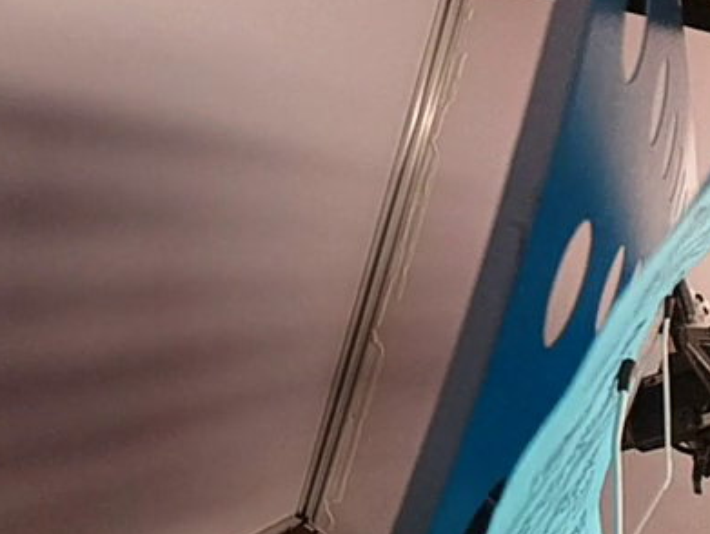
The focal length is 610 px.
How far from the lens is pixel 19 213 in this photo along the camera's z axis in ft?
1.524

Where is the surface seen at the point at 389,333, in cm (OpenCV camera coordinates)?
(5.5, 10.6, 97.3)

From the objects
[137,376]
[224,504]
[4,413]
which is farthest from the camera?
[224,504]

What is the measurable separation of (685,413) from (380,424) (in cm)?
64.0

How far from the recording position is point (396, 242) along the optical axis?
3.116 ft

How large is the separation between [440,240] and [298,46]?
14.91 inches

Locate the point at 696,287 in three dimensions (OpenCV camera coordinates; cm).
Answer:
(43.7, 2.4, 70.1)

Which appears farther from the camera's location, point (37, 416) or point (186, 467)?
point (186, 467)

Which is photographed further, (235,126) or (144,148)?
(235,126)

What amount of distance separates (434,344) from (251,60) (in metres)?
0.512

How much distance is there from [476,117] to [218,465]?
625mm

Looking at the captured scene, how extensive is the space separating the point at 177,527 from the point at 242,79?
595 millimetres

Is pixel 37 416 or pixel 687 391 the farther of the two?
pixel 37 416

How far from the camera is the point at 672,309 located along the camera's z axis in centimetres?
44.0

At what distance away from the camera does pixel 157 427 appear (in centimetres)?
68.7

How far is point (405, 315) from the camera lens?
37.67 inches

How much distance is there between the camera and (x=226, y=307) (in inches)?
28.56

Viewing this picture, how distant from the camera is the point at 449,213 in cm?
91.1

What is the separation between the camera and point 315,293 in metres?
0.867

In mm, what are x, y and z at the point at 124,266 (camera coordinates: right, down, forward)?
(-229, -2, 578)

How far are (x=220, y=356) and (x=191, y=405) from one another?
7.2 centimetres

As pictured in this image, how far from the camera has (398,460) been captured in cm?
97.2

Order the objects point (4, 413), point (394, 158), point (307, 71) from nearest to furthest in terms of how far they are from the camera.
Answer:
point (4, 413) → point (307, 71) → point (394, 158)
